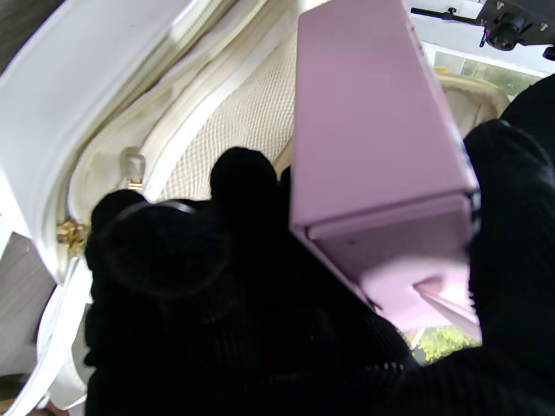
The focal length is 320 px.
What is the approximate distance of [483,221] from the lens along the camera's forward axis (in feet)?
0.215

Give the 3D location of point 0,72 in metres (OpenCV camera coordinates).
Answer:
(-0.122, -0.060, 0.140)

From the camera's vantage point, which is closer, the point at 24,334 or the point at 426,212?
the point at 426,212

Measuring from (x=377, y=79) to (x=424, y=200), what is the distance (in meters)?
0.039

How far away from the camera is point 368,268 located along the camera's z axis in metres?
0.078

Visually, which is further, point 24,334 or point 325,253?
point 24,334

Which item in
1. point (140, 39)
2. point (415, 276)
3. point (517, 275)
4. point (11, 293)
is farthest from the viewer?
point (11, 293)

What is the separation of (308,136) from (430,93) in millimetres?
31

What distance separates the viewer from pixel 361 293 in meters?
0.087

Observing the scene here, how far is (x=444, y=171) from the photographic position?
6.3 cm

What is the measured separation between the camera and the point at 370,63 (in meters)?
0.087

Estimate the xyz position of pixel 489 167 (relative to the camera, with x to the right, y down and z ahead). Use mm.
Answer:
(48, -9, 70)

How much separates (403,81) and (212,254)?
2.51 inches

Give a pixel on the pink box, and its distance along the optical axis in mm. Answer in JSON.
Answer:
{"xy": [372, 133], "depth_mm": 74}

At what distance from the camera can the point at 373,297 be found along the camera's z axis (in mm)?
90

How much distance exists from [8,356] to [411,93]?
0.837ft

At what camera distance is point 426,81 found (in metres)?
0.078

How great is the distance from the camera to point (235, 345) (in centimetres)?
6.4
